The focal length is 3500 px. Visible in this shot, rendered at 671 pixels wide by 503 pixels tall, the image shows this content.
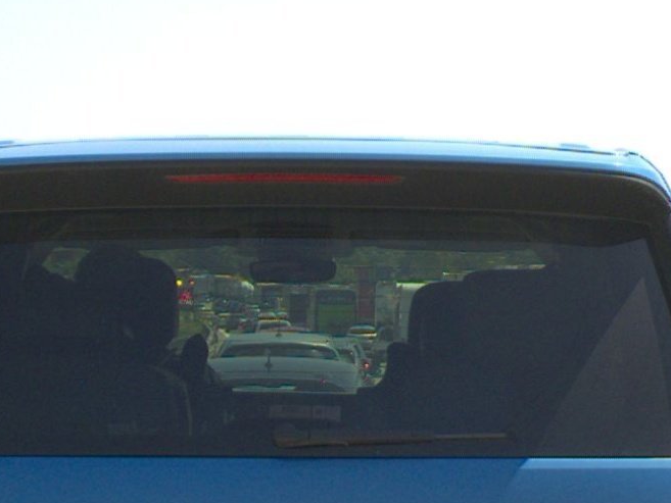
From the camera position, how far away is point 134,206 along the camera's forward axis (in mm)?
6230

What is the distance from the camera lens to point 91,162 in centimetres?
690

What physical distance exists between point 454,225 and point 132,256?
0.58 metres

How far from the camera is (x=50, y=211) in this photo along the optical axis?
6.16 m

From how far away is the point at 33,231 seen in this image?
6.16 metres

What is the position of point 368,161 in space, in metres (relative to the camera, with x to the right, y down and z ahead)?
(0.06, -0.16, 6.41)

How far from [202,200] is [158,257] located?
144 mm

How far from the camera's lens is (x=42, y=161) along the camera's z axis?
270 inches

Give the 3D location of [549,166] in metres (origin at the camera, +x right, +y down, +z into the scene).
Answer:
(0.40, -0.16, 6.47)

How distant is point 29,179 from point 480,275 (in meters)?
0.81

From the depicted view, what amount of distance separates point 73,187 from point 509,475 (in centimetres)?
92

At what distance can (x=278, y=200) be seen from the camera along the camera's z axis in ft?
20.3

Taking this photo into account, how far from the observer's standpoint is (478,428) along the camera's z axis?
6.34 metres

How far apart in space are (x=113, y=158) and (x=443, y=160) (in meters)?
0.74

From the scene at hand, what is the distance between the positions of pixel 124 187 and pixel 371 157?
0.63 meters

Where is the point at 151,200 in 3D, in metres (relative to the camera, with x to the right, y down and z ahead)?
(-0.32, -0.09, 6.18)

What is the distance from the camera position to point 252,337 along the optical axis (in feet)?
20.1

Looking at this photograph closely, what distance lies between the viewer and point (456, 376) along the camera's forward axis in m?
6.22
